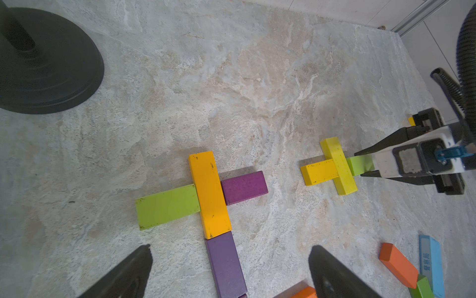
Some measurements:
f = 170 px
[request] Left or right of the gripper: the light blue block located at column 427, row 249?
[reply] right
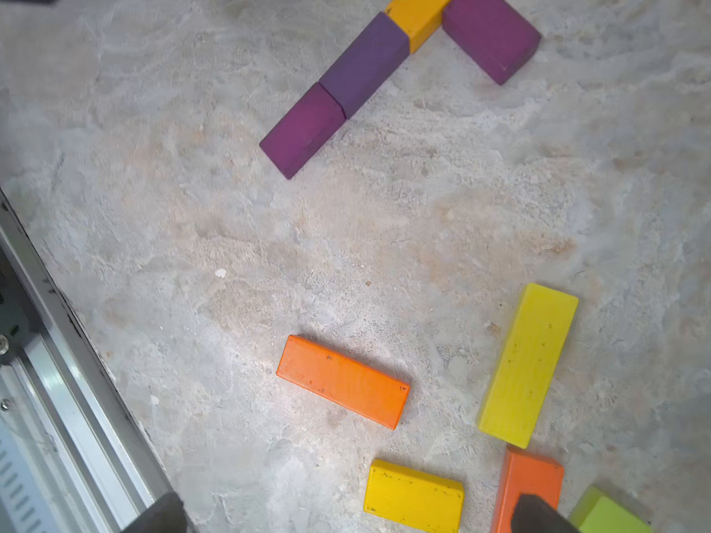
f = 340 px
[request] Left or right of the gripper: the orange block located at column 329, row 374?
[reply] left
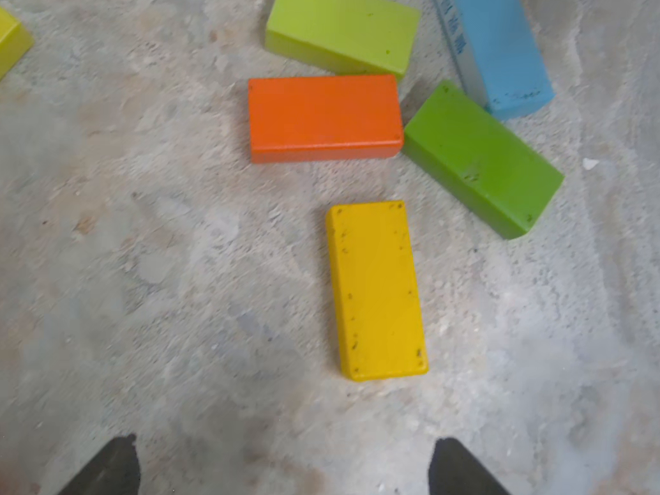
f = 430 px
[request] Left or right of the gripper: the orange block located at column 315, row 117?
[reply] right
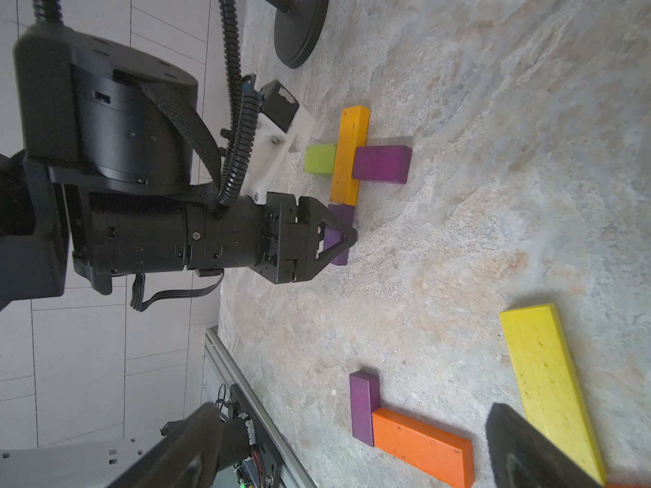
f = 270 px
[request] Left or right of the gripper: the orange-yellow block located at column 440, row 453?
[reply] right
